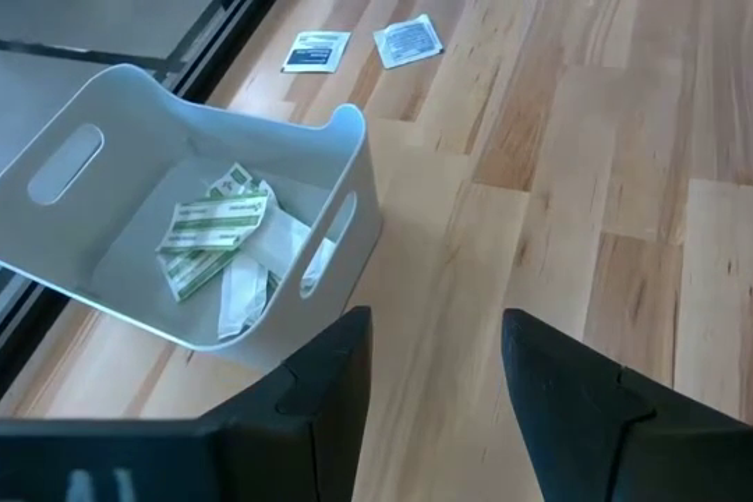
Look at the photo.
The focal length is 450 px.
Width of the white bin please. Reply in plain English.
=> roughly 14.5 centimetres
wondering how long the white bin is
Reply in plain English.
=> Approximately 20.5 centimetres.
